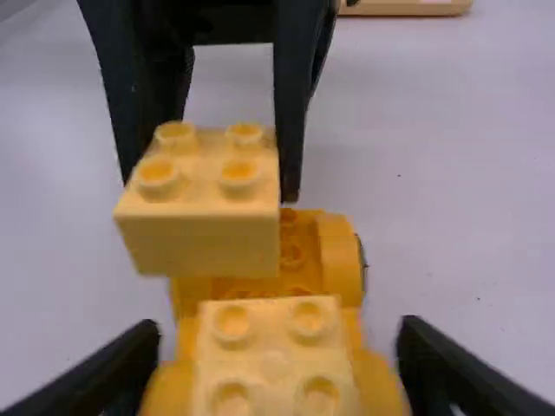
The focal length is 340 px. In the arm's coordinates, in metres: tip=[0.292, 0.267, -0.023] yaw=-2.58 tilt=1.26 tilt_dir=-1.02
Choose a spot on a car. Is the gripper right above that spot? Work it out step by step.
Car: at (340, 261)
Spot straight below the gripper: (281, 336)
Error right in the picture: about 0.017 m
Error up in the picture: about 0.015 m
Picture right, in the arm's axes = (cos(yaw), sin(yaw)) = (cos(-2.58), sin(-2.58)) = (-0.846, -0.533)
Picture up, in the arm's axes = (-sin(yaw), cos(yaw)) = (0.533, -0.846)
Move = error right * picture right + error up * picture up = 0.017 * (-0.846, -0.533) + 0.015 * (0.533, -0.846) = (-0.006, -0.022) m
New position = tip + move = (0.292, 0.267) + (-0.006, -0.022) = (0.286, 0.245) m
Length of the move = sqrt((-0.006)^2 + (-0.022)^2) = 0.023 m
Lined up (within 0.02 m)? 0.023 >= 0.02, so no
